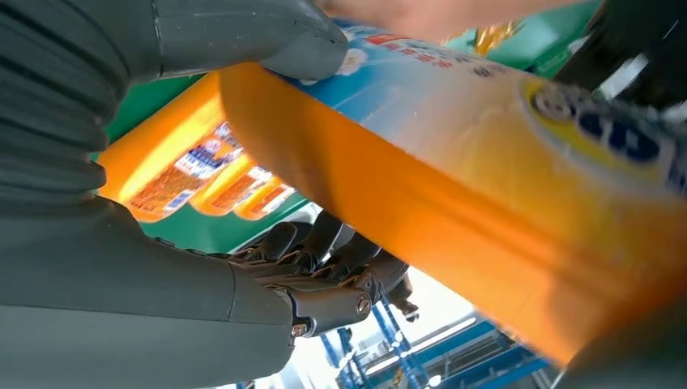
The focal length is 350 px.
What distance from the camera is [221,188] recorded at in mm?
393

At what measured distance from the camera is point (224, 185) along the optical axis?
0.39 m

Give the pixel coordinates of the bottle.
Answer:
[454,162]
